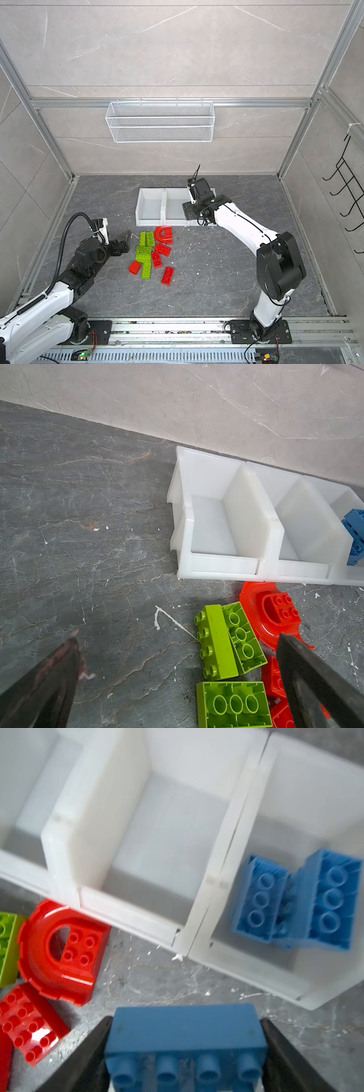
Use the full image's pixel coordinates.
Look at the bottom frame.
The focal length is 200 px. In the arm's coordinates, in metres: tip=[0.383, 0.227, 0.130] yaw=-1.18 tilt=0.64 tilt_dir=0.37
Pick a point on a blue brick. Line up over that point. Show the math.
Blue brick: at (185, 1039)
Going straight down, the gripper lands at: (185, 1026)
Offset right in the picture ≈ -0.001 m
Offset up in the picture ≈ 0.003 m
Picture right, in the arm's axes = (cos(yaw), sin(yaw)) = (cos(-1.18), sin(-1.18)) = (0.381, -0.925)
Picture up, in the arm's axes = (-sin(yaw), cos(yaw)) = (0.925, 0.381)
Move = offset right * picture right + offset up * picture up = -0.001 * (0.381, -0.925) + 0.003 * (0.925, 0.381) = (0.002, 0.002) m
New position = tip + move = (0.383, 0.227) + (0.002, 0.002) = (0.385, 0.229) m
Distance to move = sqrt(0.002^2 + 0.002^2) = 0.003 m
Lined up before moving (within 0.02 m)? 0.003 < 0.02, so yes
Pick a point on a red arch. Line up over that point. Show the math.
Red arch: at (56, 949)
Going straight down, the gripper lands at: (185, 1026)
Offset right in the picture ≈ -0.130 m
Offset up in the picture ≈ 0.033 m
Picture right, in the arm's axes = (cos(yaw), sin(yaw)) = (cos(-1.18), sin(-1.18)) = (0.381, -0.925)
Picture up, in the arm's axes = (-sin(yaw), cos(yaw)) = (0.925, 0.381)
Move = offset right * picture right + offset up * picture up = -0.130 * (0.381, -0.925) + 0.033 * (0.925, 0.381) = (-0.019, 0.133) m
New position = tip + move = (0.383, 0.227) + (-0.019, 0.133) = (0.364, 0.360) m
Distance to move = sqrt((-0.019)^2 + 0.133^2) = 0.134 m
Lined up before moving (within 0.02 m)? 0.134 >= 0.02, so no
